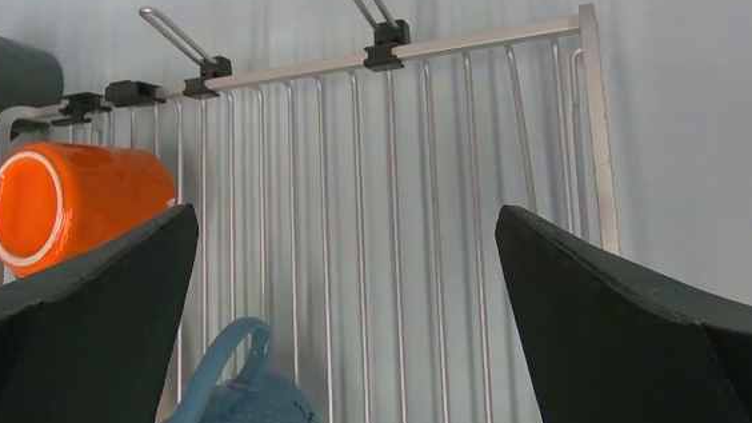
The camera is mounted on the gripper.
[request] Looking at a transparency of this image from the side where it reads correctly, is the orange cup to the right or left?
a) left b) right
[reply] a
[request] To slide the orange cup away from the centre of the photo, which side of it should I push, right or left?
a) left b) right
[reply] b
